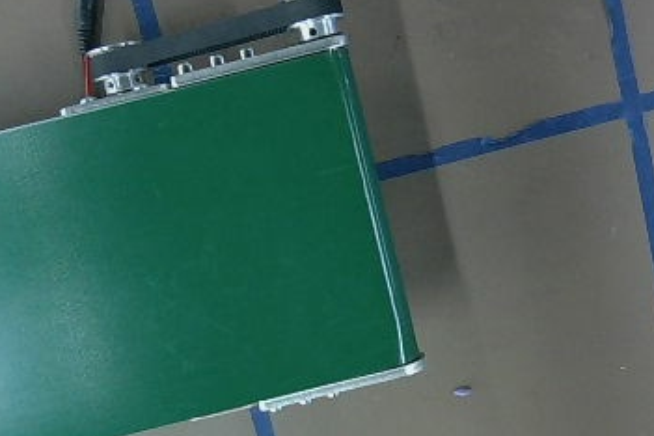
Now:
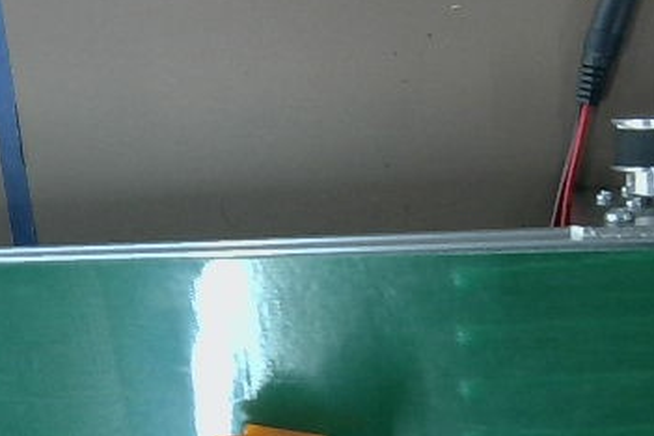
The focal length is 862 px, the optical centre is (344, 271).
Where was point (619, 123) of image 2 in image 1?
[89, 54]
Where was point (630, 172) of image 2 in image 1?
[104, 79]
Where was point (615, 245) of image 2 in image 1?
[84, 113]
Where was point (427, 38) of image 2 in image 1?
out of view
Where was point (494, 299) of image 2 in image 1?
[28, 160]
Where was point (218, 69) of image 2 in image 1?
out of view
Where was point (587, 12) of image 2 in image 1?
out of view
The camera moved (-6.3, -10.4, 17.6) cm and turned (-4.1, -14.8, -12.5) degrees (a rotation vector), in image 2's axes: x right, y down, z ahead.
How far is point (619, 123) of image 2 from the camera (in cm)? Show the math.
Same point in image 1: (89, 54)
Lens distortion: small
Corrected for the turn = (89, 54) rotated by (4.1, 14.8, 12.5) degrees = (372, -30)
Parallax in x = 372 - 619 = -247 px
Pixels from centre = 372 - 344 = 28 px
Depth = (focal length × move right - pixels from centre × move ahead) / parallax = (862 × (-6.3) - 28 × 17.6) / (-247) = (-5430.6 - 492.8) / (-247) = -5923.4 / (-247) = 24.0 cm
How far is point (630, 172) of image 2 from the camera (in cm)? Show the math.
Same point in image 1: (104, 79)
Lens distortion: small
Corrected for the turn = (104, 79) rotated by (4.1, 14.8, 12.5) degrees = (381, -3)
Parallax in x = 381 - 630 = -249 px
Pixels from centre = 381 - 344 = 37 px
Depth = (focal length × move right - pixels from centre × move ahead) / parallax = (862 × (-6.3) - 37 × 17.6) / (-249) = (-5430.6 - 651.2) / (-249) = -6081.8 / (-249) = 24.4 cm
